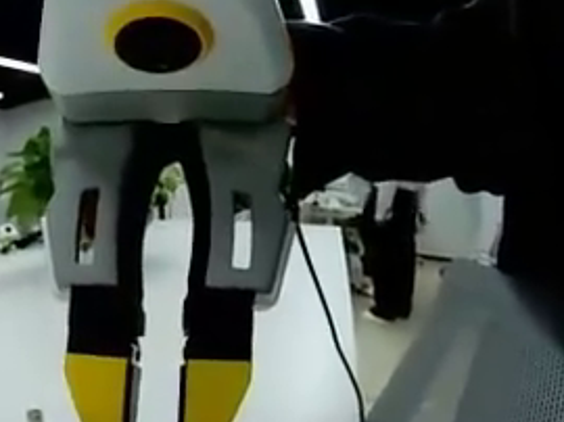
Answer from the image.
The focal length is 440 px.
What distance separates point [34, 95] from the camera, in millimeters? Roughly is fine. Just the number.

5835

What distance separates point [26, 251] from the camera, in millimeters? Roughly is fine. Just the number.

1249

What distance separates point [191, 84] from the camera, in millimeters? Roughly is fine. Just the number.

131

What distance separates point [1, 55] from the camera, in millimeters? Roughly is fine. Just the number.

4172

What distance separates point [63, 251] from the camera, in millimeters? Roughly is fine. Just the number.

130

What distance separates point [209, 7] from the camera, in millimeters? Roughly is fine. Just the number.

106

